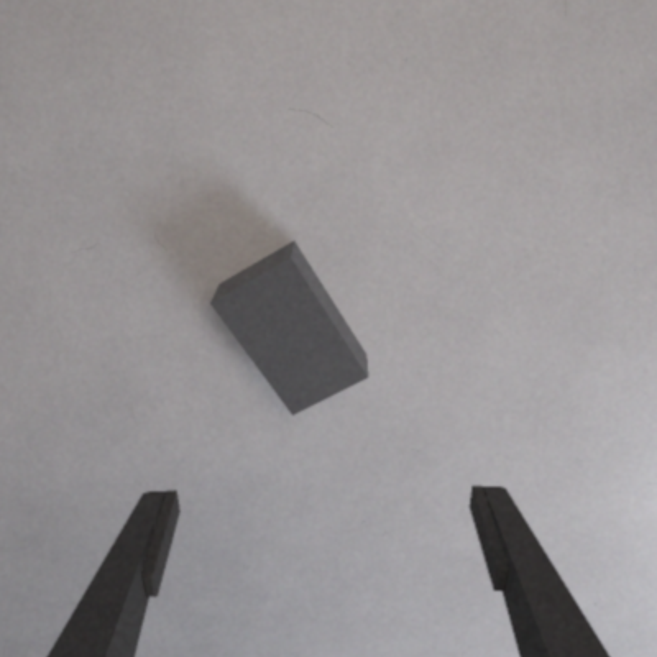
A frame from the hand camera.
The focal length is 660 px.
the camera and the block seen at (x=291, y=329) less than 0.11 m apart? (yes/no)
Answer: no
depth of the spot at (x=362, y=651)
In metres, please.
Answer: around 0.30 m
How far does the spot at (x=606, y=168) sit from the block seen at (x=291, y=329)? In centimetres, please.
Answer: around 11 cm
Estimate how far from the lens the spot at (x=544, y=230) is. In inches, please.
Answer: around 8 in
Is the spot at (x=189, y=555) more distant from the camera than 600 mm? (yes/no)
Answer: no
